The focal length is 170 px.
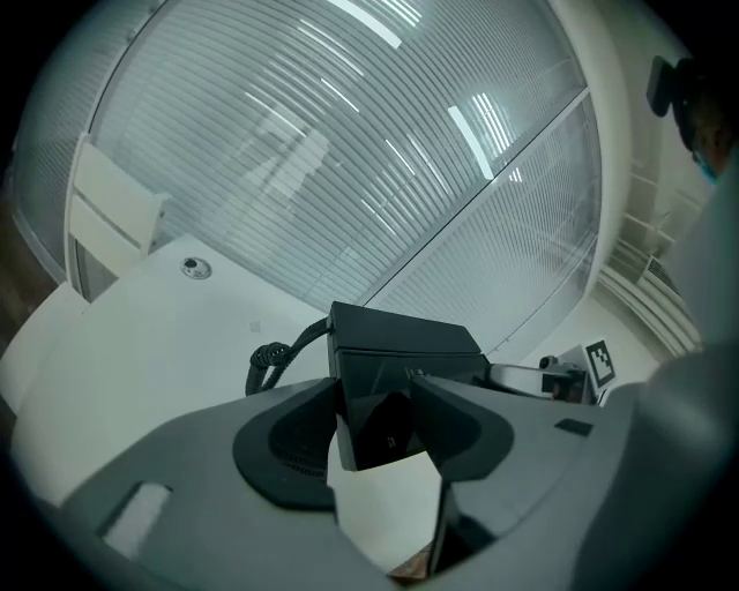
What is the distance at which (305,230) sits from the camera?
40.1 cm

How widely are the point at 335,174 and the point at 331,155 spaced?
0.146 ft

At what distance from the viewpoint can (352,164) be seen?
0.341 meters

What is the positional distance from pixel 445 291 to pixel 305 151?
618 millimetres

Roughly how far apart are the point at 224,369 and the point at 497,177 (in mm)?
756

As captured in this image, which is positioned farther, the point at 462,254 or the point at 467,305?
the point at 467,305

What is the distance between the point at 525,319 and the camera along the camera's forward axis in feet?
3.182

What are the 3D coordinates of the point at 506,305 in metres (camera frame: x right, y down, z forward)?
(0.733, 0.058, 0.804)

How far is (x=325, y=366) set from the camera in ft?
1.215

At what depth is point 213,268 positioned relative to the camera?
11.66 inches

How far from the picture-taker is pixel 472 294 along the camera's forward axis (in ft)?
2.253

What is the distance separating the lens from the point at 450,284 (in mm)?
624

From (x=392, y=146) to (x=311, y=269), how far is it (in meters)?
0.375

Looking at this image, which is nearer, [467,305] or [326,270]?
[326,270]

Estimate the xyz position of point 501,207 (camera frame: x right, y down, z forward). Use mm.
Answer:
(445, -298, 474)

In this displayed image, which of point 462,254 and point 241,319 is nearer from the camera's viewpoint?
point 241,319

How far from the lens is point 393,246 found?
1.608 feet
